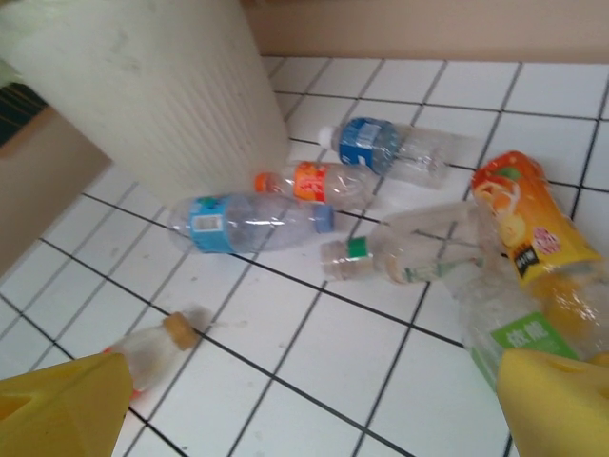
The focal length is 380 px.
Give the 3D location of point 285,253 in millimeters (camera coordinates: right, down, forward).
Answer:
(-22, 25, 444)

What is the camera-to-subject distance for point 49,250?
1.958 ft

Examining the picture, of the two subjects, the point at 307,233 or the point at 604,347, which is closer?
the point at 604,347

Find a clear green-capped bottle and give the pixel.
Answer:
(419, 248)

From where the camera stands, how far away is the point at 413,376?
32.5cm

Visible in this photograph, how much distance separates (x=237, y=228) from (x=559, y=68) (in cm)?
45.0

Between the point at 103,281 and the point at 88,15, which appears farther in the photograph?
the point at 103,281

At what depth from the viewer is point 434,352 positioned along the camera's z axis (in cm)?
33.0

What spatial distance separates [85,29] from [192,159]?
157 millimetres

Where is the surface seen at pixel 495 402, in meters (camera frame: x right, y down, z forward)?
(0.151, 0.134, 0.295)

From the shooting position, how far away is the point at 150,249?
52.2 cm

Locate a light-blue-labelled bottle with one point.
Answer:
[249,220]

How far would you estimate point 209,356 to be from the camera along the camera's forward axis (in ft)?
1.305

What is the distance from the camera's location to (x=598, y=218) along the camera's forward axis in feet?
1.150

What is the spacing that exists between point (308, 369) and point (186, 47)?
321mm

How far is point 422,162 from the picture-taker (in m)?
0.423

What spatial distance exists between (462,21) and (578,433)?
1.863 ft

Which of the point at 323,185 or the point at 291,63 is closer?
the point at 323,185

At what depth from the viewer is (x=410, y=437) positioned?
0.300m
